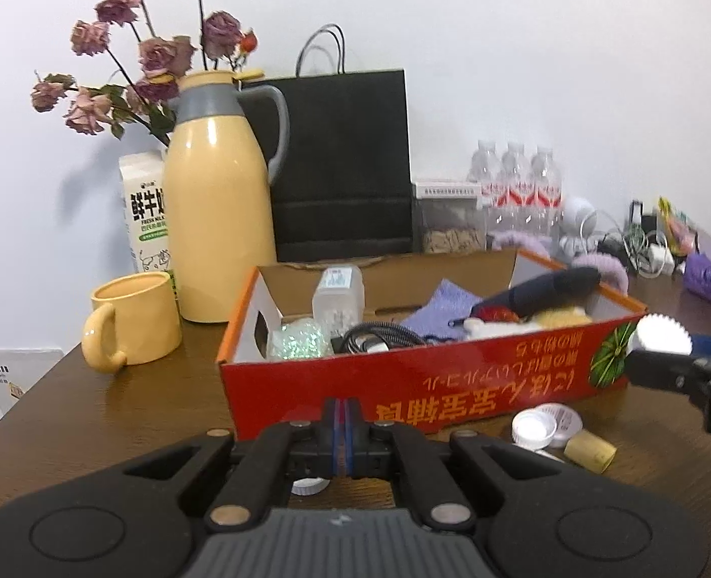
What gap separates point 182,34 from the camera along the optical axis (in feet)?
1.752

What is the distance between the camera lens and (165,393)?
291 mm

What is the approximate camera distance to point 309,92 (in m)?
0.509

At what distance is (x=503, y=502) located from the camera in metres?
0.059

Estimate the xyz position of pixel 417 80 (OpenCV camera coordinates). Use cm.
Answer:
(11.5, -37.7, 59.9)

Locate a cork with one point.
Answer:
(590,451)

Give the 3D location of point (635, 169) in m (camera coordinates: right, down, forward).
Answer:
(0.646, -0.286, 0.661)

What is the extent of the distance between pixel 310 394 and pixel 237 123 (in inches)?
13.66

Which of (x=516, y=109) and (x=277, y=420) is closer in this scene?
(x=277, y=420)

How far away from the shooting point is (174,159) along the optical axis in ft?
1.269

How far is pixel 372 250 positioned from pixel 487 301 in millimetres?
246

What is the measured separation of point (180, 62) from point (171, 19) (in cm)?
27.5

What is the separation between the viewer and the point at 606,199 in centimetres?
68.3

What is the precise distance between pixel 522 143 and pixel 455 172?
0.471 feet

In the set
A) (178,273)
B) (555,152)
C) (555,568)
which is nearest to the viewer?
(555,568)

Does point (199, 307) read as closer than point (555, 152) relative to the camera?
Yes

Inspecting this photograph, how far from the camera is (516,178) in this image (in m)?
0.632

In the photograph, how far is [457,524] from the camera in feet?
0.176
